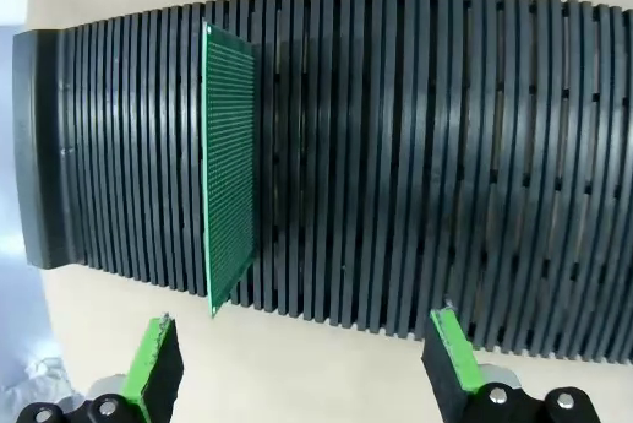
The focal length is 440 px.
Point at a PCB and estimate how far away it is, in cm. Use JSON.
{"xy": [229, 182], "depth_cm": 20.2}
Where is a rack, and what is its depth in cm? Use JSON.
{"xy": [429, 171], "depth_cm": 21.0}
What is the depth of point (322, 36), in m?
0.215
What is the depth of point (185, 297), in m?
0.297
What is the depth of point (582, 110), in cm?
17.4
